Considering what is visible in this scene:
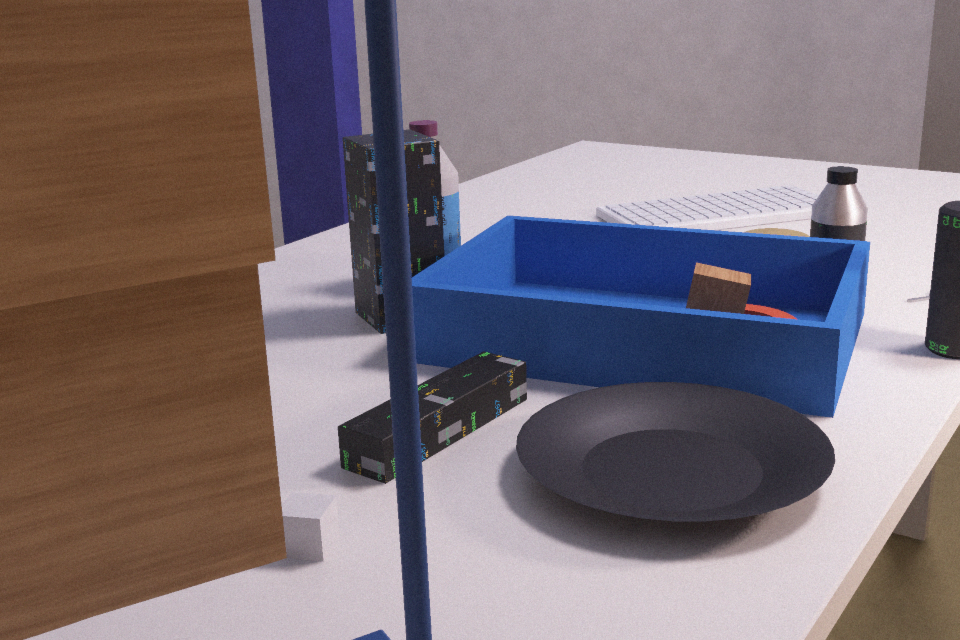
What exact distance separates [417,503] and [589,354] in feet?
1.539

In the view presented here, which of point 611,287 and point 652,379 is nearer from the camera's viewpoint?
point 652,379

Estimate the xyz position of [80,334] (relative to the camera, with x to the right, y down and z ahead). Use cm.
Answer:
(-15.3, 0.6, 42.9)

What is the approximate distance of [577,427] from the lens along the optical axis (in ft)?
2.833

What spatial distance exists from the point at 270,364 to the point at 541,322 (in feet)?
0.858

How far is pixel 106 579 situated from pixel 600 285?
805 mm

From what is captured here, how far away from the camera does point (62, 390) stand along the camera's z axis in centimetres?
43.2

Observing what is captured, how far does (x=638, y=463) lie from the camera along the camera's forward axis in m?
0.820

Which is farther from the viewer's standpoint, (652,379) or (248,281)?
(652,379)

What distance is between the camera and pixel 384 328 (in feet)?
3.631

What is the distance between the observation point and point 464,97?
147.03 inches

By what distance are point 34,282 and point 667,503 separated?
19.16 inches

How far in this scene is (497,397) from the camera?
907 mm

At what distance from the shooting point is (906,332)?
1064 millimetres

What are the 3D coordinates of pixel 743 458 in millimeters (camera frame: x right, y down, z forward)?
(193, 102, 822)

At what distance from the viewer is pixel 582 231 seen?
1192mm

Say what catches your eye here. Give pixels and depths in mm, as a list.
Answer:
- plate (675, 451): 836 mm
- keyboard (716, 209): 1460 mm

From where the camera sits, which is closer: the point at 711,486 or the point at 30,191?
the point at 30,191
